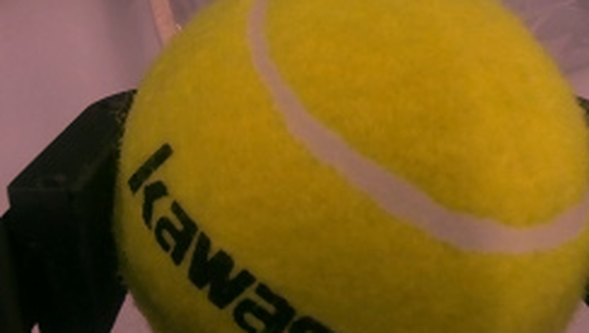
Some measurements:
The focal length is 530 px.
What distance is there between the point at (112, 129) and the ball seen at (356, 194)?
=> Somewhere around 5.0 cm.
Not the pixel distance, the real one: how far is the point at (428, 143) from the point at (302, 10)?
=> Around 2.3 cm, point to point.
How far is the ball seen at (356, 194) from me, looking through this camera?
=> 5.5 cm.
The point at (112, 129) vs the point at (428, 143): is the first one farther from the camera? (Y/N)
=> Y
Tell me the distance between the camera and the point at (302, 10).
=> I'd estimate 6.4 cm.
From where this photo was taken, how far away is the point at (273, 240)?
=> It's about 5.7 cm away.
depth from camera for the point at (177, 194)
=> It's about 6.3 cm away.
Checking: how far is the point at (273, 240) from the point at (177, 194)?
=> About 1.4 cm, straight-line.
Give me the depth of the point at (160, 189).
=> Somewhere near 6.5 cm.
